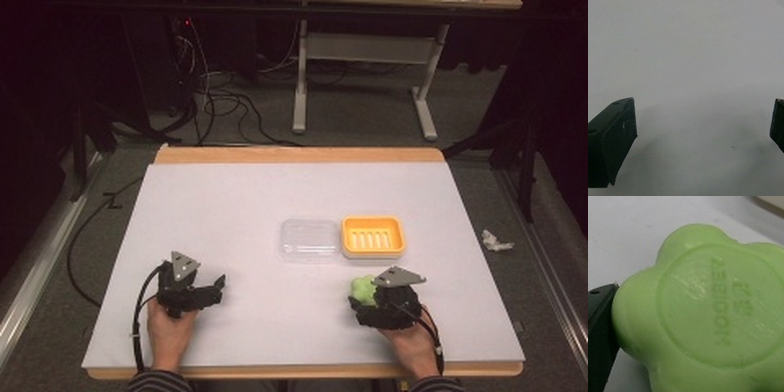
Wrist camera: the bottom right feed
Q1. Is the point at (598, 386) more remote from the camera than the point at (588, 259)?
A1. no

Q2. Checking: how far is the point at (734, 332) from my camera right now?
A2. 70 mm

Q3. What is the depth value of the green flower-shaped soap near (720, 324)?
A3. 70 mm

Q4. Distance to the point at (616, 270) exceeds distance to the point at (764, 366) by how much?
A4. 67 mm

Q5. Checking: how far is the green flower-shaped soap near (720, 324) from the point at (637, 349)?
A5. 24 mm

Q6. Is the point at (637, 349) less than 50 mm out from the lens?
A6. no

Q7. In the actual world, the point at (734, 332) is how far from the point at (616, 270)?
A7. 84 mm

